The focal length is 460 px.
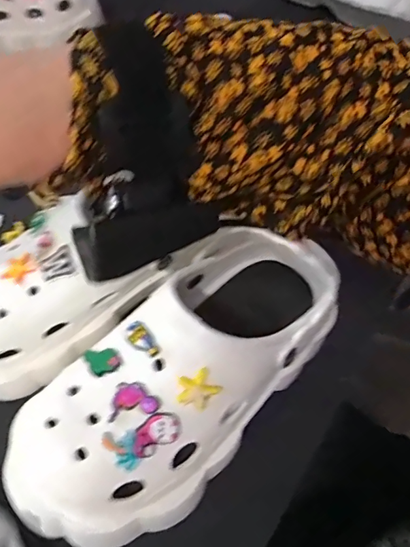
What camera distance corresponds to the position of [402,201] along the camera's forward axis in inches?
8.52

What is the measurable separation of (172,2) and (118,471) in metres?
0.82

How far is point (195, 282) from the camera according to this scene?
1.118 ft

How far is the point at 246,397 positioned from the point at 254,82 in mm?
194

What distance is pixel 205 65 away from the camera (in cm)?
19.2

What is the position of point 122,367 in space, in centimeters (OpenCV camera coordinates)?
(-5.2, 5.9, 28.5)

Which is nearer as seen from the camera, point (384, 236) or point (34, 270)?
point (384, 236)

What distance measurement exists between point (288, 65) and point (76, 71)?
0.09 m

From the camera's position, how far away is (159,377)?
282 mm

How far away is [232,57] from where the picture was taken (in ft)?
0.64

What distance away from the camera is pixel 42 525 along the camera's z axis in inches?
10.73

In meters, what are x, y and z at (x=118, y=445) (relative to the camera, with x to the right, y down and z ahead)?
(-0.052, 0.102, 0.268)

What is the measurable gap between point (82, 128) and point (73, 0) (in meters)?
0.52

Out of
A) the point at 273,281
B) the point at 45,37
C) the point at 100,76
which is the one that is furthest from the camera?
the point at 45,37

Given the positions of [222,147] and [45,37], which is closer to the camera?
[222,147]

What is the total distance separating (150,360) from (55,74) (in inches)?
6.80

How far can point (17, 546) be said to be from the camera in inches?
11.25

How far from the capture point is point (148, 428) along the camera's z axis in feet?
0.90

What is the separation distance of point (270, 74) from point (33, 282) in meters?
0.21

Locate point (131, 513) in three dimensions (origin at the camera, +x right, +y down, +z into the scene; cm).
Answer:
(-4.5, 14.6, 27.5)

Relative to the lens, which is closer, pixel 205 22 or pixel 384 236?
pixel 205 22

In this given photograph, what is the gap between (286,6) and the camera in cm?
76.1

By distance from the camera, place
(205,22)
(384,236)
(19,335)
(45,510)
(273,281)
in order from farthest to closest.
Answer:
(273,281), (19,335), (45,510), (384,236), (205,22)
